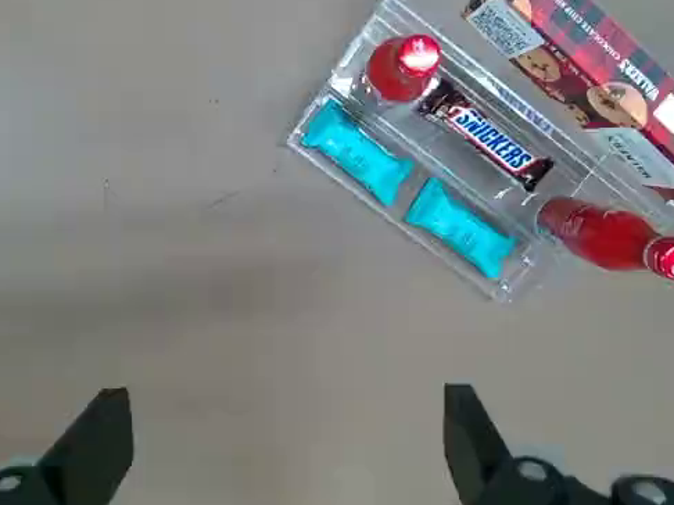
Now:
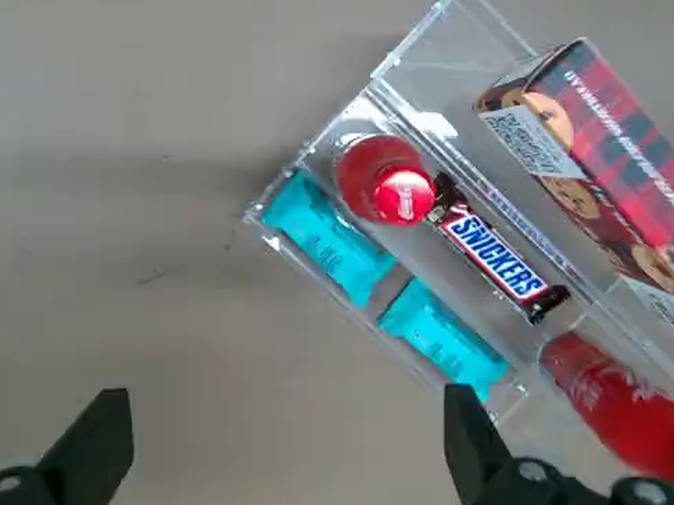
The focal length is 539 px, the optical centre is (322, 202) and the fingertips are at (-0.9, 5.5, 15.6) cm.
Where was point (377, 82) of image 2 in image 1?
[390, 0]
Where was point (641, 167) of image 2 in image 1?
[582, 28]
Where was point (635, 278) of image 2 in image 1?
[597, 126]
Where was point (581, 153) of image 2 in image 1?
[539, 22]
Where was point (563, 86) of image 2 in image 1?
out of view
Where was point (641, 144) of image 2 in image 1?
[580, 12]
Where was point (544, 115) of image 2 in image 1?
out of view
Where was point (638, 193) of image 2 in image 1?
[583, 47]
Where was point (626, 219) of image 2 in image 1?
[576, 68]
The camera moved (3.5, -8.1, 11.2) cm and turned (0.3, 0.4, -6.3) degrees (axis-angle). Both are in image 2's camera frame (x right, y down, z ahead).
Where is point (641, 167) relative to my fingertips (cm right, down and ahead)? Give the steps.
In image 1: (582, 28)
Lens distortion: small
Corrected for the turn = (582, 28) rotated by (-0.3, -0.4, 6.3) degrees = (594, 61)
Parallax in y = 61 − 167 = -106 px
Pixels from centre = 61 − 202 = -141 px
Depth = (focal length × move down − pixels from centre × move ahead) ÷ parallax = (539 × (-8.1) − (-141) × 11.2) ÷ (-106) = (-4365.9 − (-1579.2)) ÷ (-106) = -2786.7 ÷ (-106) = 26.3 cm
Right of the camera = (x − centre x) × depth ÷ focal length = (641 − 322) × 26.3 ÷ 539 = 15.6 cm
Down from the camera = (y − centre y) × depth ÷ focal length = (167 − 202) × 26.3 ÷ 539 = -1.7 cm
From the fingertips = (right, down, depth) − fingertips = (15.6, -1.7, 26.3) − (-0.9, 5.5, 15.6) = (16.5, -7.2, 10.7) cm
Between the fingers? no
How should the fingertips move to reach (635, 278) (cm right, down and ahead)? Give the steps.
In image 1: (597, 126)
Lens distortion: small
Corrected for the turn = (597, 126) rotated by (-0.3, -0.4, 6.3) degrees = (599, 159)
Parallax in y = 159 − 278 = -119 px
Pixels from centre = 159 − 202 = -43 px
Depth = (focal length × move down − pixels from centre × move ahead) ÷ parallax = (539 × (-8.1) − (-43) × 11.2) ÷ (-119) = (-4365.9 − (-481.6)) ÷ (-119) = -3884.3 ÷ (-119) = 32.6 cm
Right of the camera ≈ 19.1 cm
Down from the camera ≈ 4.7 cm
From the fingertips = (right, down, depth) − fingertips = (19.1, 4.7, 32.6) − (-0.9, 5.5, 15.6) = (20.0, -0.8, 17.0) cm
Between the fingers? no
